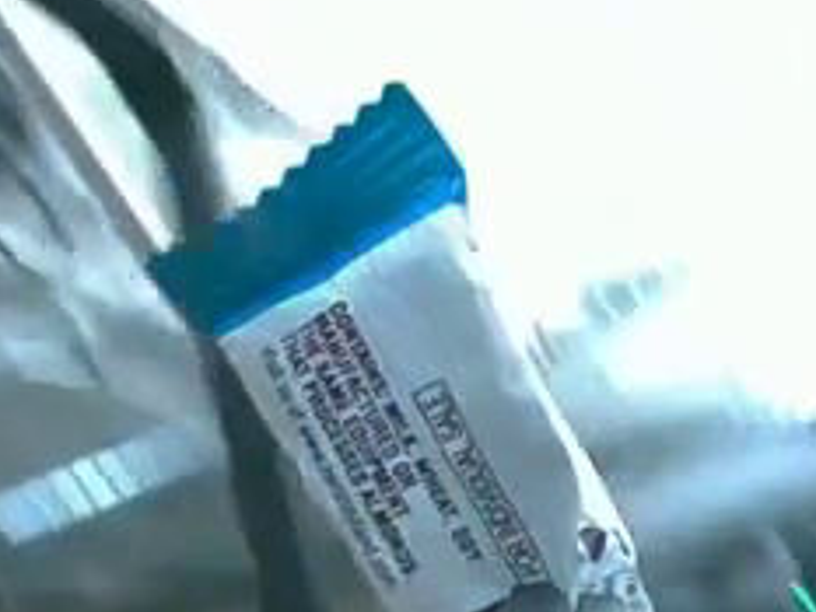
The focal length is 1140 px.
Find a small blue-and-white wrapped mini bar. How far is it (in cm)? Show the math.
Position in the image: (393, 389)
Edge pixels: (285, 453), (515, 343)
Span in pixels = √((515 − 285)² + (453 − 343)²) = 255 px
Physical span ≈ 2.5 cm
Depth = focal length × physical span ÷ span in pixels = 1140 × 2.5 ÷ 255 = 11.2 cm
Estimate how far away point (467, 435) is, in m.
0.108
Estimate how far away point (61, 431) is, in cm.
411.3
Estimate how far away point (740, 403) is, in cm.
486.8
